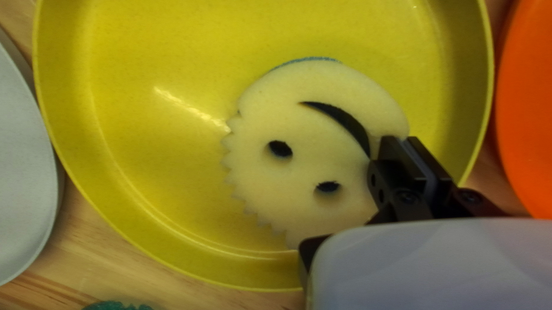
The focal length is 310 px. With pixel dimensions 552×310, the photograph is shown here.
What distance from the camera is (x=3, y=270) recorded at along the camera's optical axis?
0.758 ft

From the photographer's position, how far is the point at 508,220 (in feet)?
0.261

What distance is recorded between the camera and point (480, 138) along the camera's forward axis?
0.558 feet

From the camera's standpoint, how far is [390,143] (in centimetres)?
14.0

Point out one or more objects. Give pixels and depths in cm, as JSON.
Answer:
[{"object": "yellow plate", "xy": [144, 172], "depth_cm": 21.1}]

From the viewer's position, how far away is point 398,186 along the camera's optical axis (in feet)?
0.407

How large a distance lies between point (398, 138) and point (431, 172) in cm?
3.2

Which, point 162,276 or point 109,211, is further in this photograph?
point 162,276

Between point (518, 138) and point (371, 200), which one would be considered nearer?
point (371, 200)

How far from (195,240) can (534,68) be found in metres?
0.243

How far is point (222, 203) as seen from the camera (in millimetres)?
217

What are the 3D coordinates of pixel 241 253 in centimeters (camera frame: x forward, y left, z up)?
(22.7, 2.5, -6.9)

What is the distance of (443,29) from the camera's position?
0.559ft

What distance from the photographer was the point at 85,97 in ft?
0.634

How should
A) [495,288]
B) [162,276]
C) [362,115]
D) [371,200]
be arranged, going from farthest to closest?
1. [162,276]
2. [371,200]
3. [362,115]
4. [495,288]

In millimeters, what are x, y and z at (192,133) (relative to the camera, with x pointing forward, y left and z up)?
(200, 55, 18)

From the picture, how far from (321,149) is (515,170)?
124 millimetres

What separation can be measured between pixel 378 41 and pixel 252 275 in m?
0.175
